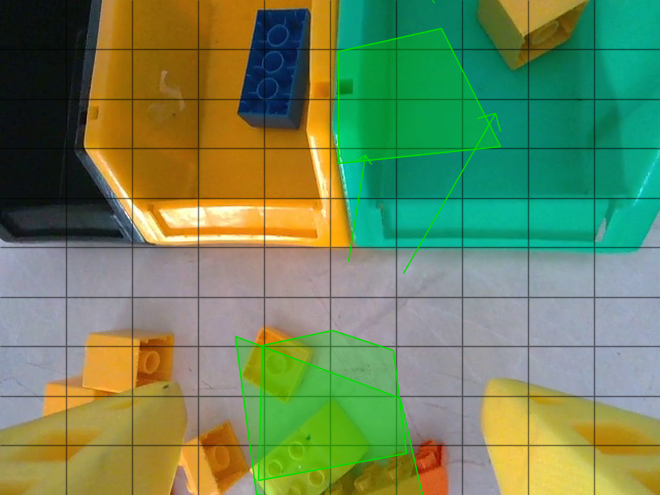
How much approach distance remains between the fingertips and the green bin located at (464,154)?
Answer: approx. 14.8 cm
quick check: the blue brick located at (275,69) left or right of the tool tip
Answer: left
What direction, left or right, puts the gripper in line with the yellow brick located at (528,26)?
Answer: right
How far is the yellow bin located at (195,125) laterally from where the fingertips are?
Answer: 8.5 cm left
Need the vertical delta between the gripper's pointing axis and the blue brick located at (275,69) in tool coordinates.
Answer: 6.2 cm up
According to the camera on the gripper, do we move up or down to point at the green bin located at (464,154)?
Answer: up
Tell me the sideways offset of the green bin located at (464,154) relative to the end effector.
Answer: 7.2 cm right
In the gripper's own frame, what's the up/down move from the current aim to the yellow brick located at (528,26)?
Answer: 8.3 cm up
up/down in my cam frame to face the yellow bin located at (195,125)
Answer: up
